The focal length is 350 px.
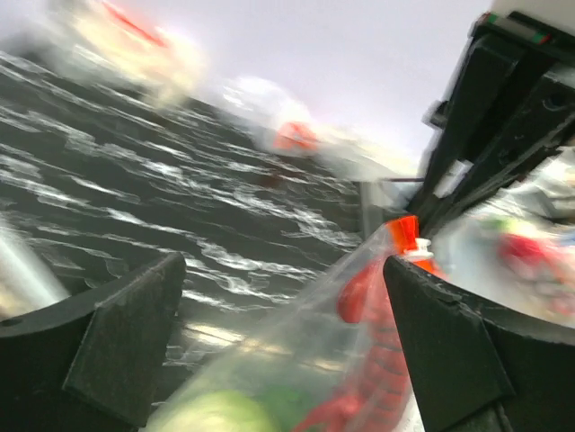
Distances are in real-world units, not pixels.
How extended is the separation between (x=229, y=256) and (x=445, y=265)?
0.449 meters

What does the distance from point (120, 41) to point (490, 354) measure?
816 millimetres

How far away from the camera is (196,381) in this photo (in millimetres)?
368

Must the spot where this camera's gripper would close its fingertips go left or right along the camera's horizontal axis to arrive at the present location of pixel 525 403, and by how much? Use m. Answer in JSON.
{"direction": "right", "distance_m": 0.043}

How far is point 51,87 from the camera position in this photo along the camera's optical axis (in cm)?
59.5

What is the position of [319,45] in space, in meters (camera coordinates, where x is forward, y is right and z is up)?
(0.716, 0.063, 0.357)

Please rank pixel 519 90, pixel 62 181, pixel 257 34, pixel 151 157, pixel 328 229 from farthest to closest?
pixel 257 34 → pixel 328 229 → pixel 151 157 → pixel 62 181 → pixel 519 90

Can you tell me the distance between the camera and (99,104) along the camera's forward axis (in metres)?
0.615

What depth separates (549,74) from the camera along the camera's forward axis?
0.512ft

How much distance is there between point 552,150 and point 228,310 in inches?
14.47

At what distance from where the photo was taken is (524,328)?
71mm

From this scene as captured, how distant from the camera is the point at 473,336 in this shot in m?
0.078

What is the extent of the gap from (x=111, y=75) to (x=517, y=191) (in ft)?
3.989

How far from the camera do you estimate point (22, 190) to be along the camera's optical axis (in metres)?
0.440

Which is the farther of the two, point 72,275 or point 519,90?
point 72,275

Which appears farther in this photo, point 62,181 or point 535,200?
point 535,200

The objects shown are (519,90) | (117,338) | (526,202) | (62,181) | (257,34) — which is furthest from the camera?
(526,202)

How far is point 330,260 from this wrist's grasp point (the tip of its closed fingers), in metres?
0.439

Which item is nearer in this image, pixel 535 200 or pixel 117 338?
pixel 117 338

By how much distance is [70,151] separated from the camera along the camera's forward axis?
0.516m

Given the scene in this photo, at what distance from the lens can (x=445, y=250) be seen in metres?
0.740

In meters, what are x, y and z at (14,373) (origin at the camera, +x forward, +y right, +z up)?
(0.056, -0.044, -0.025)

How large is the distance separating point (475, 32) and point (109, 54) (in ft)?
2.283

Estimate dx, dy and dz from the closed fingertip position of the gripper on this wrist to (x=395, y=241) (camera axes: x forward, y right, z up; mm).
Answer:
(75, 71, 5)

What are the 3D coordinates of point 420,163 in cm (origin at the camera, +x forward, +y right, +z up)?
(86.6, 32.8, 13.9)

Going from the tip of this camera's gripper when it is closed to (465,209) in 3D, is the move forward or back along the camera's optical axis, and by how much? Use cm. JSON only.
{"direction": "forward", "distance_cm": 8.8}

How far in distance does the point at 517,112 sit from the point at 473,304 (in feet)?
0.416
